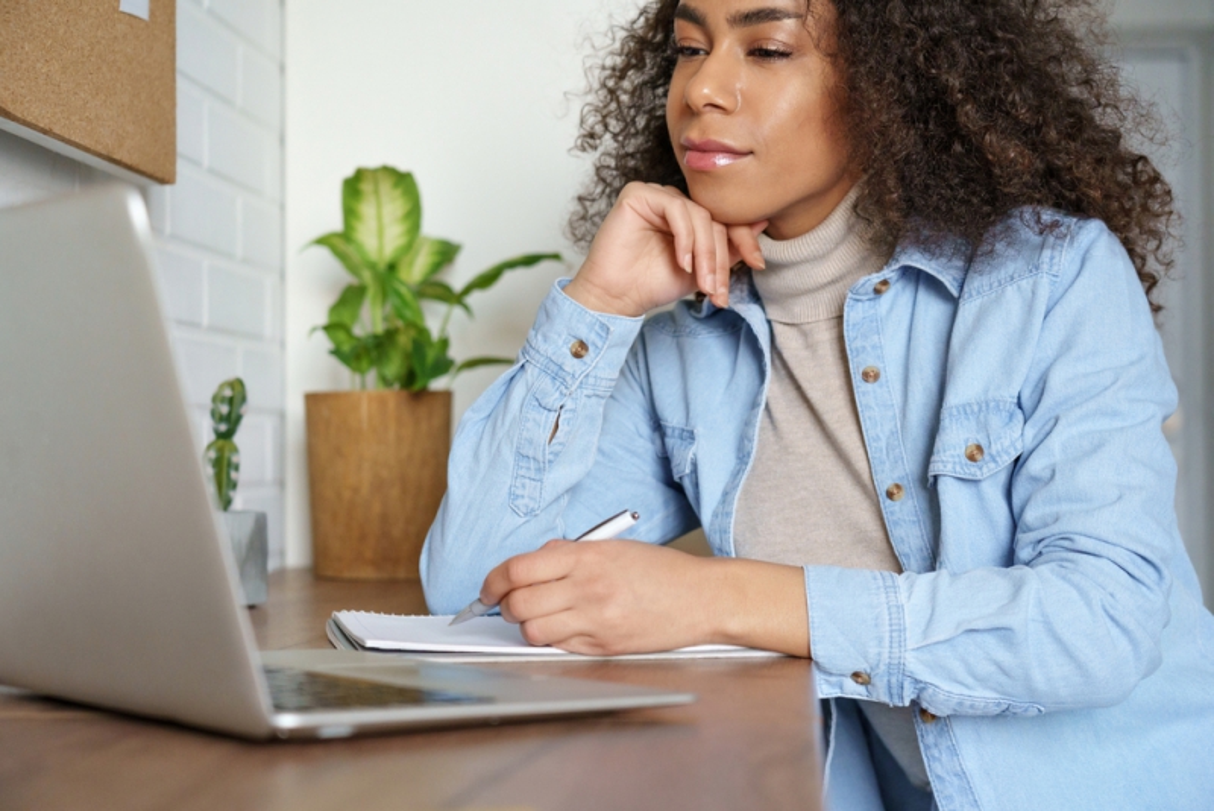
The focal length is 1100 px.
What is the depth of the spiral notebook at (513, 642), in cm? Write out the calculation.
Opposite edges: (328, 636), (775, 653)
Physical span ~ 32.4 cm
Span in pixels = sqrt((775 - 328)**2 + (653 - 636)**2) = 447 px
Distance = focal length * physical span / span in pixels = 1100 * 32.4 / 447 = 79.7 cm
